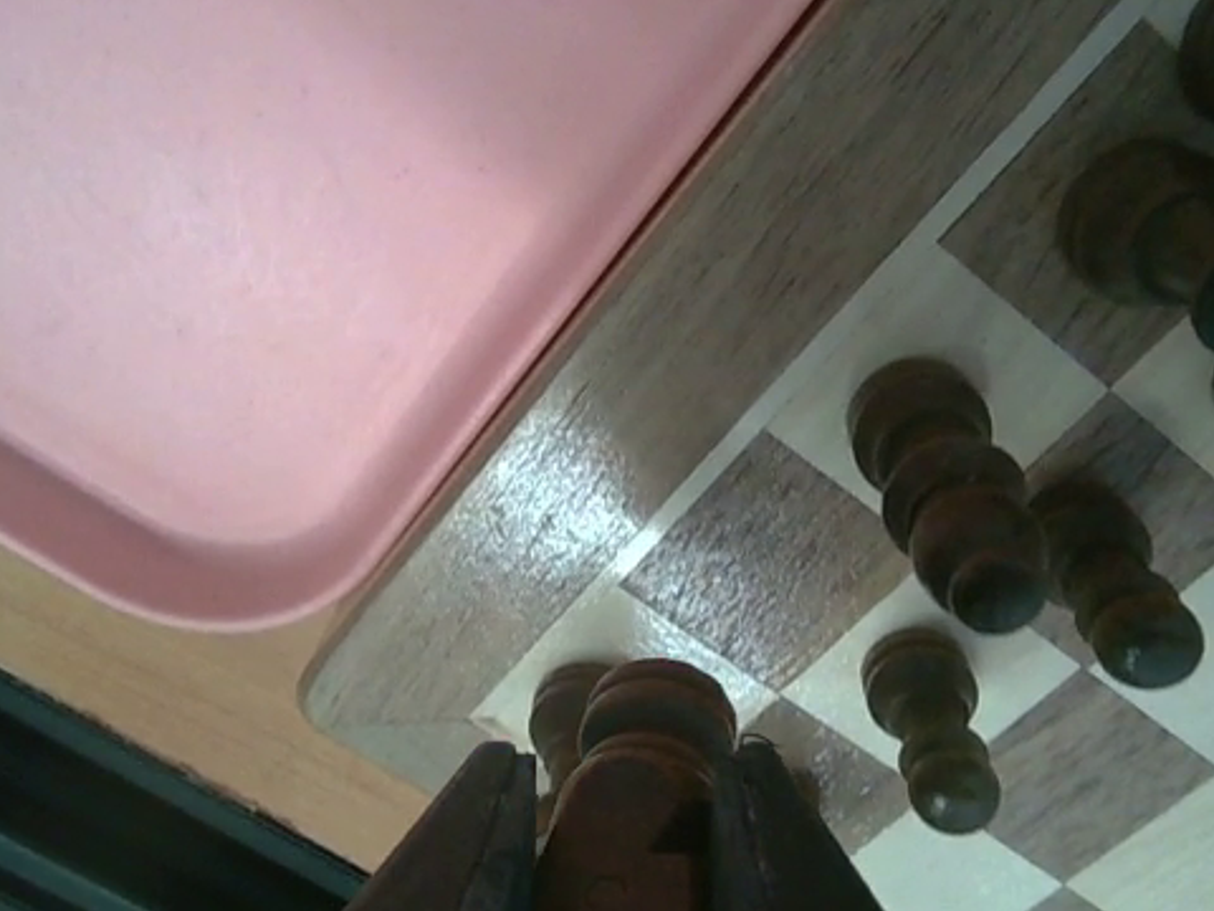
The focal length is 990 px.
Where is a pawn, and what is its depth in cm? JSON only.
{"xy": [916, 676], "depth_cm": 13.3}
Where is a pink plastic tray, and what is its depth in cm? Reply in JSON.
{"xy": [226, 160], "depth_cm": 13.7}
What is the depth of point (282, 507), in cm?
16.0
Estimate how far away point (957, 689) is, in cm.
13.3
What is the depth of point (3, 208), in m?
0.142
